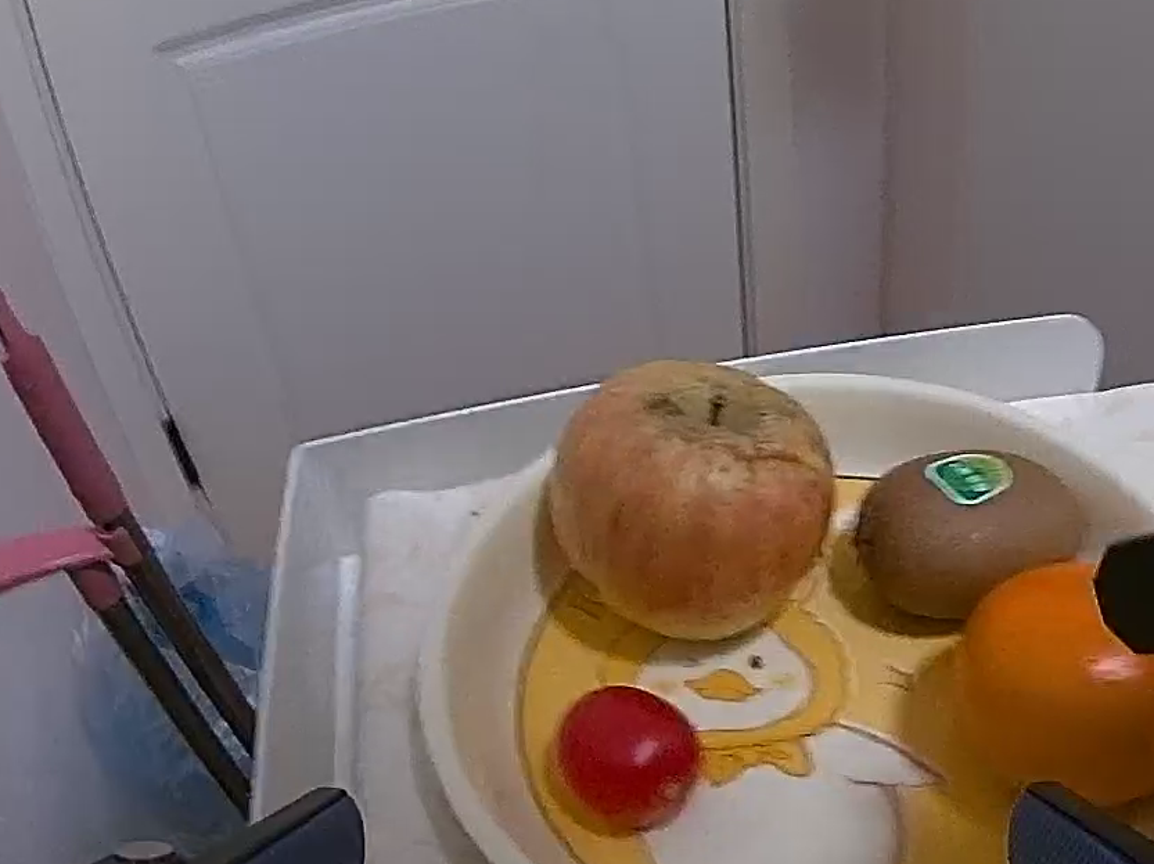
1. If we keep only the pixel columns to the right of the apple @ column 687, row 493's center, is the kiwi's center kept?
yes
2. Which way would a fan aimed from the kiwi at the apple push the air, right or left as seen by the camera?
left
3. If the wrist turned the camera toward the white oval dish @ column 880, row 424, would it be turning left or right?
right
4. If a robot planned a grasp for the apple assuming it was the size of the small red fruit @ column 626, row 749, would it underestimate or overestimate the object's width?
underestimate
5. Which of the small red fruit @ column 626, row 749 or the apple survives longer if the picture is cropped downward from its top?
the small red fruit
